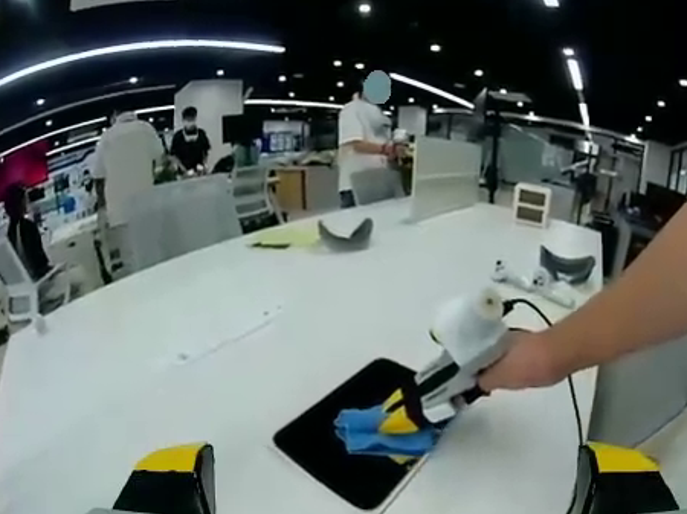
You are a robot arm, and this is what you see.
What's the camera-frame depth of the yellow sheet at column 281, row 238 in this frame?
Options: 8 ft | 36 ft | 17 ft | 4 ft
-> 4 ft
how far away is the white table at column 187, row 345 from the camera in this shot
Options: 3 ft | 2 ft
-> 2 ft
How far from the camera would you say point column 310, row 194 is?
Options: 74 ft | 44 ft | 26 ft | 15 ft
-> 15 ft
